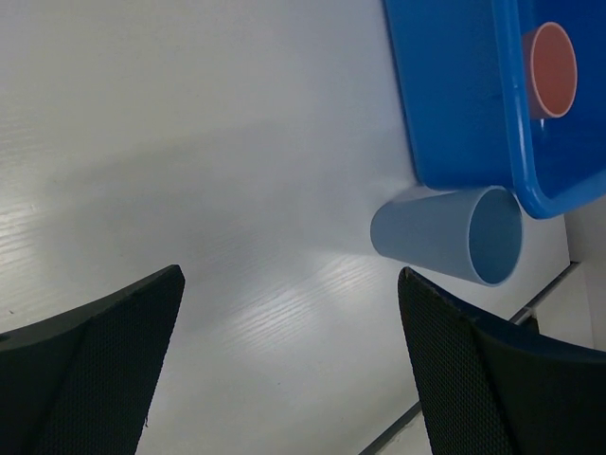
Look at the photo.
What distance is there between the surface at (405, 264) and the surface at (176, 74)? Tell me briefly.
About 31.4 cm apart.
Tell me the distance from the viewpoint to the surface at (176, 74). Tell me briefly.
It's roughly 29.2 cm from the lens.
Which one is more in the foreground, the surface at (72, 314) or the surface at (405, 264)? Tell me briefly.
It looks like the surface at (72, 314) is nearer.
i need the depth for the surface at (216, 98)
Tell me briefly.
The surface at (216, 98) sits about 31.0 cm away.
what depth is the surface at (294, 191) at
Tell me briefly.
It's 35.4 cm away.
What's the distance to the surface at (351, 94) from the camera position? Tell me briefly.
38.8 cm, roughly.
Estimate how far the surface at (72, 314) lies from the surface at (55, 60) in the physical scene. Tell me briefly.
About 23.7 cm apart.
